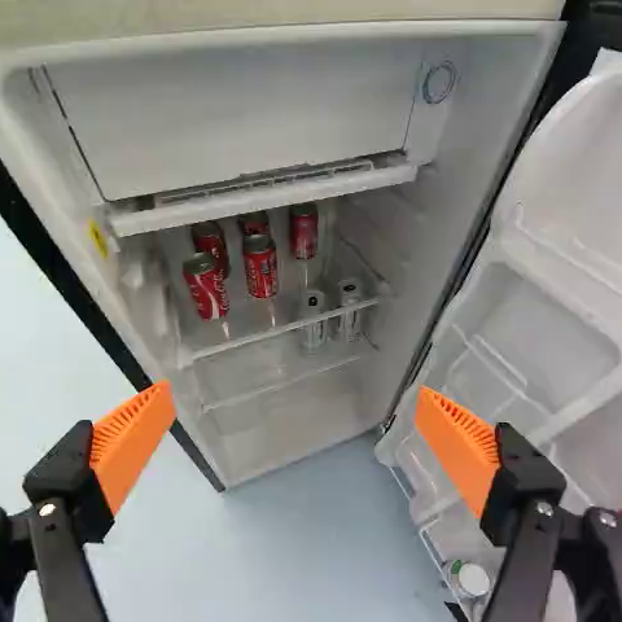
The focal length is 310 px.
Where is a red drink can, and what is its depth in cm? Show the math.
Location: (204, 277)
Opposite edges: (195, 255), (219, 316)
Size in pixels = sqrt((219 - 195)**2 + (316 - 255)**2) = 66 px
Actual size ~ 10.9 cm
Distance from the camera = focal length * actual size / size in pixels = 310 * 10.9 / 66 = 51.2 cm
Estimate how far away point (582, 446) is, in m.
0.301
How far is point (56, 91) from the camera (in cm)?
22.0
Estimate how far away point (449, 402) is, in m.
0.159
